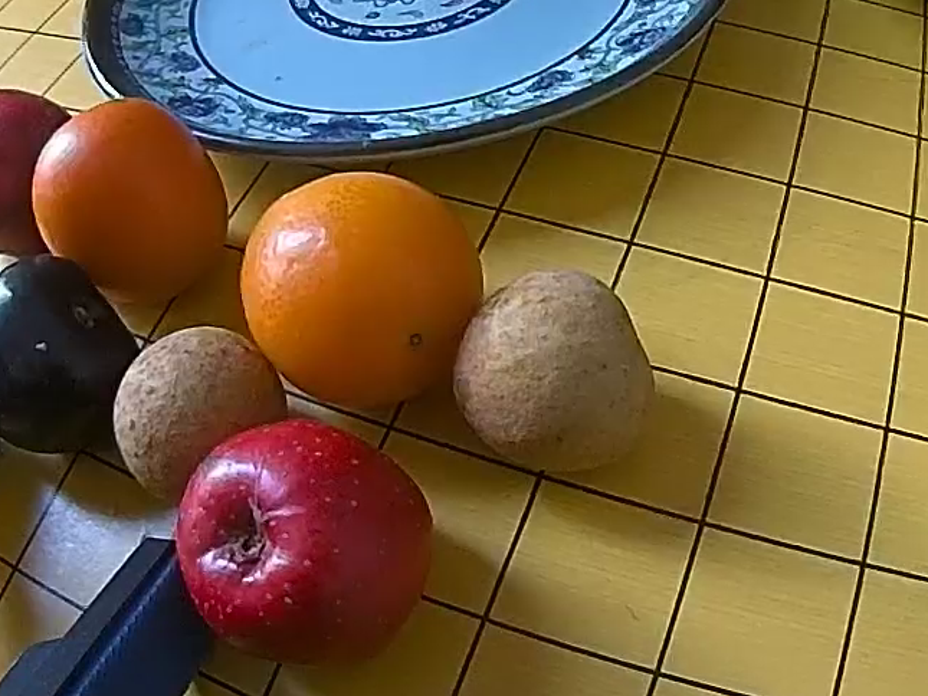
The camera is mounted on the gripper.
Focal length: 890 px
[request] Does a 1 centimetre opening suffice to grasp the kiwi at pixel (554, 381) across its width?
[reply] No
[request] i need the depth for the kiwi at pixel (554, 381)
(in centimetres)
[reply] 10.6 centimetres or so.
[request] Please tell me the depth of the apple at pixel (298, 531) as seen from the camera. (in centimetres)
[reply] It's 8.9 centimetres away.
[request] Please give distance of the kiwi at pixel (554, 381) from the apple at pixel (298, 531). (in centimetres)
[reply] About 3.5 centimetres, straight-line.
